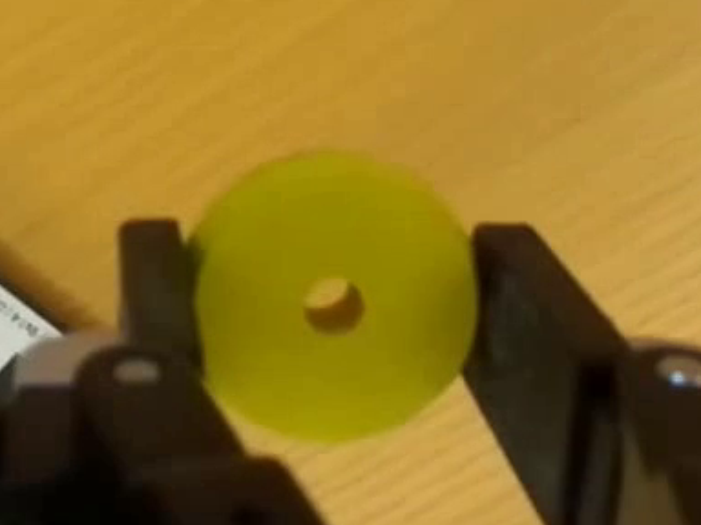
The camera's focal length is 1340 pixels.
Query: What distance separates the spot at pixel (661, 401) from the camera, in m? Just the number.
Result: 0.130
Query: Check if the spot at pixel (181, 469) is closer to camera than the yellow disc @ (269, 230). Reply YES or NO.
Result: YES.
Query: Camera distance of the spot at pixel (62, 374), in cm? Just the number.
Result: 13.6
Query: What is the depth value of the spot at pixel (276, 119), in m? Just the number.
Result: 0.264
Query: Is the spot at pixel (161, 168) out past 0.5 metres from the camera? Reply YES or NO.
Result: NO.
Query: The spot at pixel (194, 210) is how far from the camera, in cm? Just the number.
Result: 27.0
